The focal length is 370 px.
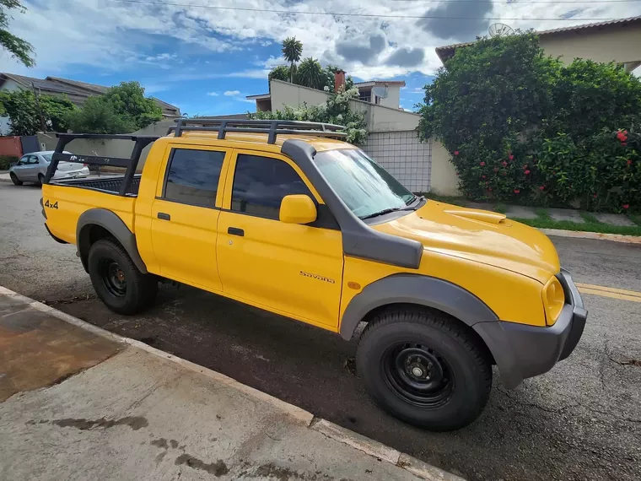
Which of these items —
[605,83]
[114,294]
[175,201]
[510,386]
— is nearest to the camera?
[510,386]

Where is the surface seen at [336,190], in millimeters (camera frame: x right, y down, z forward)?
(114, -365, 2701)

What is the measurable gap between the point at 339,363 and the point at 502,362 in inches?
59.4

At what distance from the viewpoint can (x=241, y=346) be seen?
355 centimetres

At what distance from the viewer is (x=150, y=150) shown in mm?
3633

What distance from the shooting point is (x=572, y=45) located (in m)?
15.2

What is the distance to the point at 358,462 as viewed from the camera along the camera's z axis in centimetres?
208

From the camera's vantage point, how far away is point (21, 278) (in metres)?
5.29

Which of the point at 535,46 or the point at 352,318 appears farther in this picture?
the point at 535,46

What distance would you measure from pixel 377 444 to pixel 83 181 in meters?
4.49

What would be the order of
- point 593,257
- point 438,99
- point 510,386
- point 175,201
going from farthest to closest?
point 438,99
point 593,257
point 175,201
point 510,386

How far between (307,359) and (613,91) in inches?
367

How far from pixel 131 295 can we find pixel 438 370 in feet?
10.4

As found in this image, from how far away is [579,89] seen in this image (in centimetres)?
848

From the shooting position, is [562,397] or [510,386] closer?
[510,386]

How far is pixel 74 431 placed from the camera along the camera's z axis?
229 cm

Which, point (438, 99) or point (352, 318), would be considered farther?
point (438, 99)

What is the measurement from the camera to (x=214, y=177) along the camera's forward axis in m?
3.19

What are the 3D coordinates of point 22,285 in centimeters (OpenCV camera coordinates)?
(-402, 61, 500)

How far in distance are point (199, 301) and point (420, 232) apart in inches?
121

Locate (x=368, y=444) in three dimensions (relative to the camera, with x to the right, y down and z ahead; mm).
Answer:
(289, 1215, 2213)

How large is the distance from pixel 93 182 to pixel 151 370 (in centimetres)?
289

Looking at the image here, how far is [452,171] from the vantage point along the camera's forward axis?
419 inches
